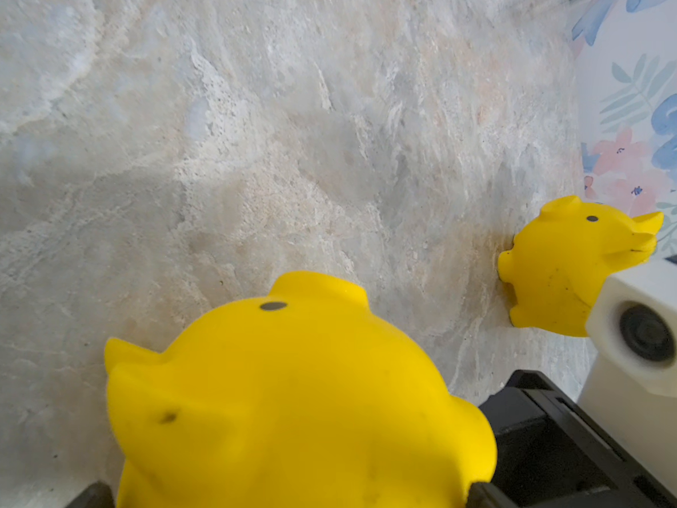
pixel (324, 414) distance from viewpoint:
9cm
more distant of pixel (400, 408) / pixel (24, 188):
pixel (24, 188)
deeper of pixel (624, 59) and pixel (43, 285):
pixel (624, 59)
